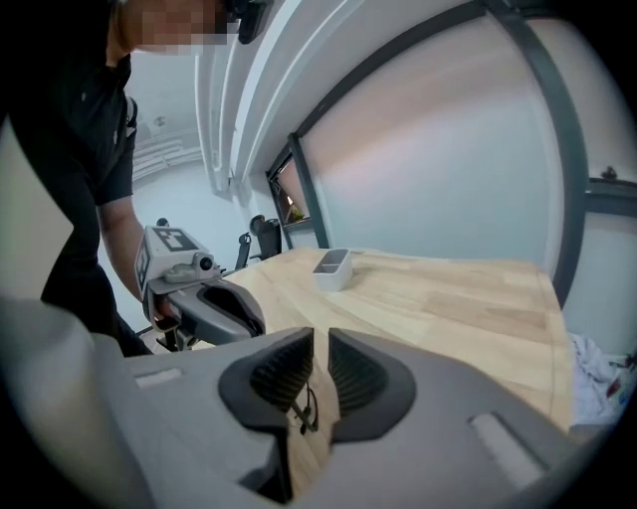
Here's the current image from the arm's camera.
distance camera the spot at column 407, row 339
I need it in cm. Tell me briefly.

From the viewpoint of this photo, the spot at column 407, row 339 is 21.0cm away.

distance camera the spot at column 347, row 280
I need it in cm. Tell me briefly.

From the viewpoint of this photo, the spot at column 347, row 280 is 46.1cm away.

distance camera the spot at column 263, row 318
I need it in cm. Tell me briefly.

From the viewpoint of this photo, the spot at column 263, row 318 is 14.8cm away.

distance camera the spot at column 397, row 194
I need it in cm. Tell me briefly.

From the viewpoint of this photo, the spot at column 397, row 194 is 81.0cm away.

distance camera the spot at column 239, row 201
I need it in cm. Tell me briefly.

From the viewpoint of this photo, the spot at column 239, row 201 is 247.3cm away.

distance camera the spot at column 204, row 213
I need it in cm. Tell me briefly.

From the viewpoint of this photo, the spot at column 204, row 213 is 229.0cm away.

